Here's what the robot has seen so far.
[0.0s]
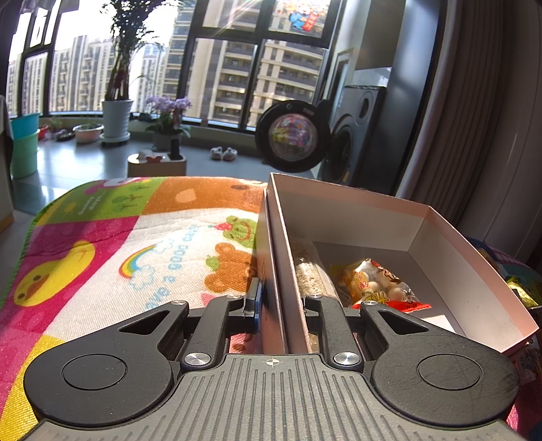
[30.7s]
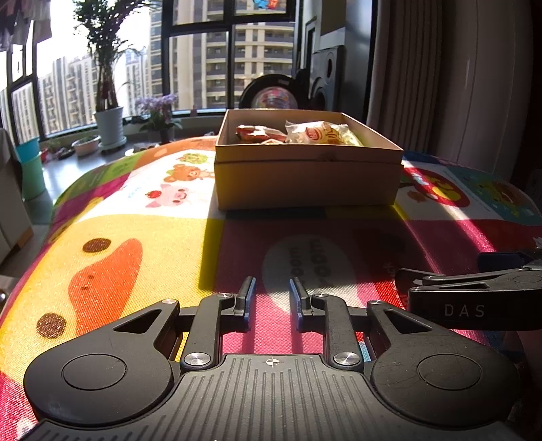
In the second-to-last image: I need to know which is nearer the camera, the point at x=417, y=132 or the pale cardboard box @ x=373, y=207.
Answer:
the pale cardboard box @ x=373, y=207
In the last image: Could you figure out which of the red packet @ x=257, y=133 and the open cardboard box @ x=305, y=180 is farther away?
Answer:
the red packet
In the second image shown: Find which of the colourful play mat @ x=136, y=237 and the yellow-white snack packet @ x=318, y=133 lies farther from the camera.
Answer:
the yellow-white snack packet
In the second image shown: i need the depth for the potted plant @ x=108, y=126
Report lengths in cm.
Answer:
around 189.6 cm
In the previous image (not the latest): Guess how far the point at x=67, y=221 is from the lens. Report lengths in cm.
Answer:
around 27.7 cm
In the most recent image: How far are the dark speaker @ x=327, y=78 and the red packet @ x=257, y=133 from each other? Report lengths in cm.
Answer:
around 115.8 cm
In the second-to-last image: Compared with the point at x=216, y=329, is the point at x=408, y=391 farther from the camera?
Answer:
no
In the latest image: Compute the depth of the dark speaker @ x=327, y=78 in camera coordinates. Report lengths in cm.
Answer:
around 119.2 cm
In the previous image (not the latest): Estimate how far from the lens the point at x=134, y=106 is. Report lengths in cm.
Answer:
around 208.2 cm
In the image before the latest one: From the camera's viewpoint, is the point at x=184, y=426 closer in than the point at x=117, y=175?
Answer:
yes
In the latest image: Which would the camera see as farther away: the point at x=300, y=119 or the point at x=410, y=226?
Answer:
the point at x=300, y=119
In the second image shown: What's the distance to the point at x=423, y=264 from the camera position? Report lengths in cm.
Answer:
around 19.0 cm
